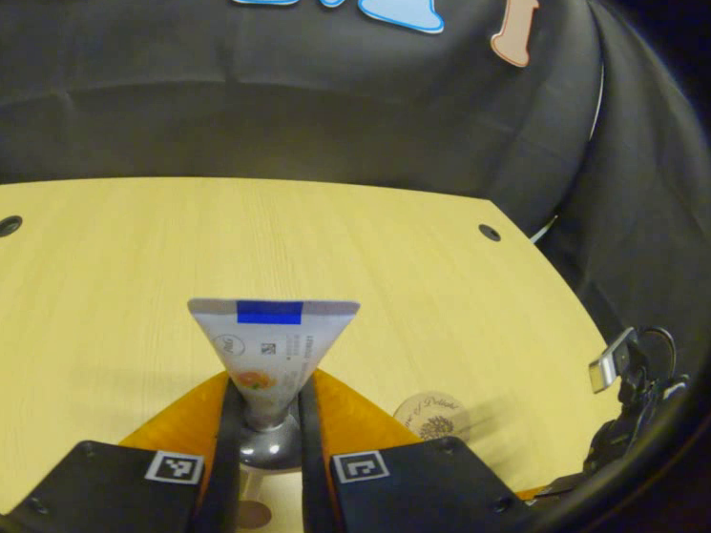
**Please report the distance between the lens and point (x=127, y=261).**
Approximately 12.9 inches.

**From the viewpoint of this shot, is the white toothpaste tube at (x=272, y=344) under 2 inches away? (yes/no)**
No.

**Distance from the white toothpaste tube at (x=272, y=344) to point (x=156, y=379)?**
Approximately 9.6 inches.

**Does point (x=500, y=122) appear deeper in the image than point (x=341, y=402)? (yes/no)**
Yes.

